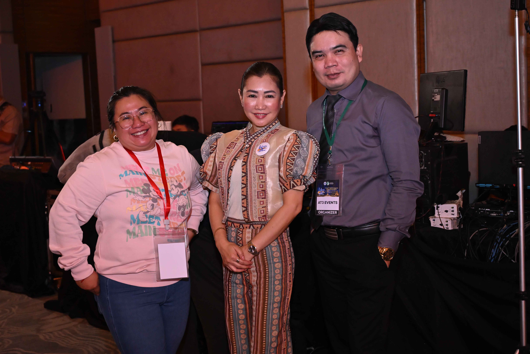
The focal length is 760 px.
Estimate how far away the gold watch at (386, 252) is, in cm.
252.0
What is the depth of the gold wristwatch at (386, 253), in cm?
252.0
